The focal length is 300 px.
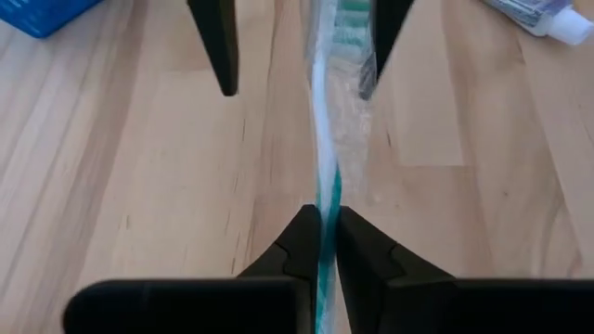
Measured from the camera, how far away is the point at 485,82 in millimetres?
208

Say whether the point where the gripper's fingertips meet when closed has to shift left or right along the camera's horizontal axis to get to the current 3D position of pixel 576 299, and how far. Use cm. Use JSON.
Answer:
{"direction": "right", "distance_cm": 2.2}

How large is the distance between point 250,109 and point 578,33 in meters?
0.227

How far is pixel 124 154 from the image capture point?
0.221m

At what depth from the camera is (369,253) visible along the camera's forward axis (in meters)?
0.069

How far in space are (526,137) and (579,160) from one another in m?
0.031

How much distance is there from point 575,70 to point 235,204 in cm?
24.8

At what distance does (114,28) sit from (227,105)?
0.486 feet

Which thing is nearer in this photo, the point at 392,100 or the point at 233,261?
the point at 233,261

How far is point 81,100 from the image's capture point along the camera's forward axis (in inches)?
9.64

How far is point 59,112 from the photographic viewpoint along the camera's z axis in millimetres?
243

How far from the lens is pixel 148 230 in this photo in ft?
0.646

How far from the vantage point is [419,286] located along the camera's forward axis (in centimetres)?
4.4

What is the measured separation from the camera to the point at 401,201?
0.185 meters

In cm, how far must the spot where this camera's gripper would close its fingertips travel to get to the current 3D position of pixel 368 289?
4.4

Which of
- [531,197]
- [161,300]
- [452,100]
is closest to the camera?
[161,300]

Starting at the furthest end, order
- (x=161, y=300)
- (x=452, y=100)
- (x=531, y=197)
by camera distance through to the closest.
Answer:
(x=452, y=100), (x=531, y=197), (x=161, y=300)

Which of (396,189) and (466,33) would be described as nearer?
(396,189)

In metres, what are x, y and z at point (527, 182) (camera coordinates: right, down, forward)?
(0.138, 0.008, 0.180)

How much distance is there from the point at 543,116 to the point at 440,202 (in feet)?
0.304

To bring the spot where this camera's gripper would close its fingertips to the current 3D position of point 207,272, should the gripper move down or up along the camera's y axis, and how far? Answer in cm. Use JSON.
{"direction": "down", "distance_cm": 4.4}

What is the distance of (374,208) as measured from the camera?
185 mm

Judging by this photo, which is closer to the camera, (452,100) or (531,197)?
(531,197)

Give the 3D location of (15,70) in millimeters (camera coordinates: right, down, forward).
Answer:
(-255, -89, 267)

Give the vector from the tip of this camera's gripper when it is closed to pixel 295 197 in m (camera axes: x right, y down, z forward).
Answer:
(-0.013, -0.001, 0.084)

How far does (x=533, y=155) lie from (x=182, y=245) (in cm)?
22.8

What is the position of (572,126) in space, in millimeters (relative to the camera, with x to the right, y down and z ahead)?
(174, -27, 189)
